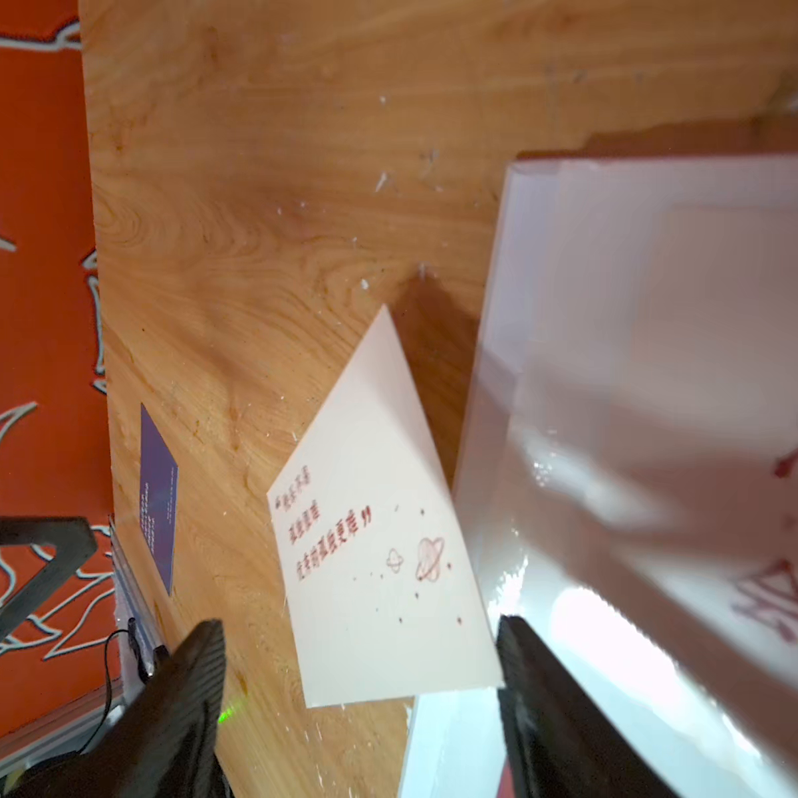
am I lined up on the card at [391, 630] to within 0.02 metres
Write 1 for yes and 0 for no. 0
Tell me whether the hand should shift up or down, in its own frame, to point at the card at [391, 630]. down
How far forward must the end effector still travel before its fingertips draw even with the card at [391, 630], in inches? 1.0
